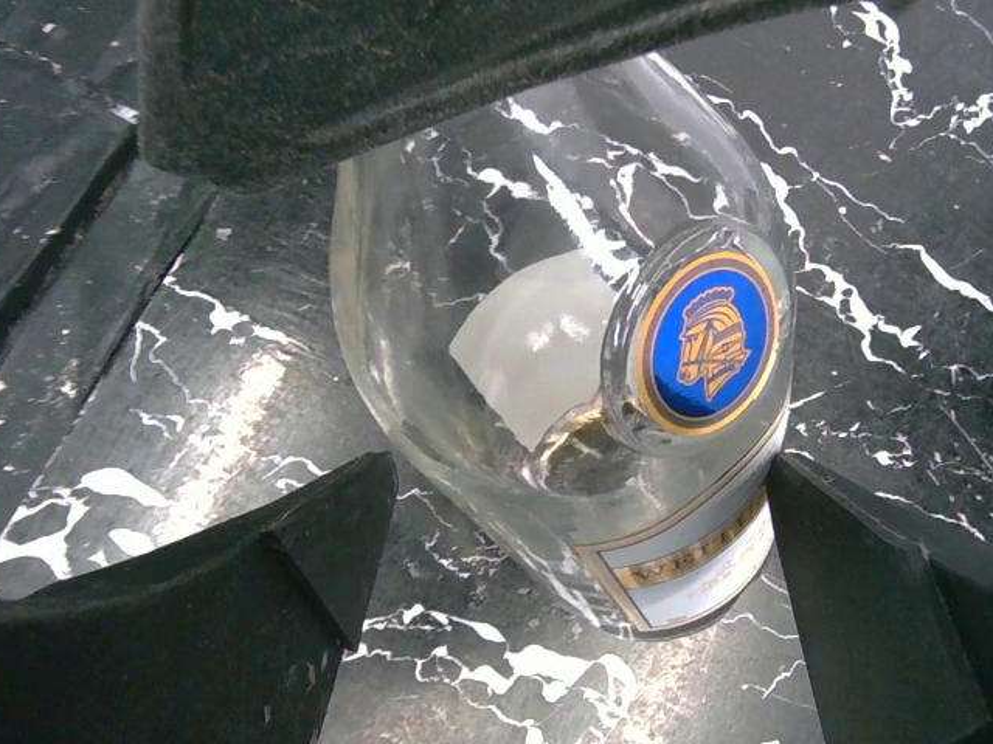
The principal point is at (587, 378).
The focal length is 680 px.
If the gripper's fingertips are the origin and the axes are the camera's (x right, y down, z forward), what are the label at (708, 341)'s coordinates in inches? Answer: 0.8, -1.0, -1.6
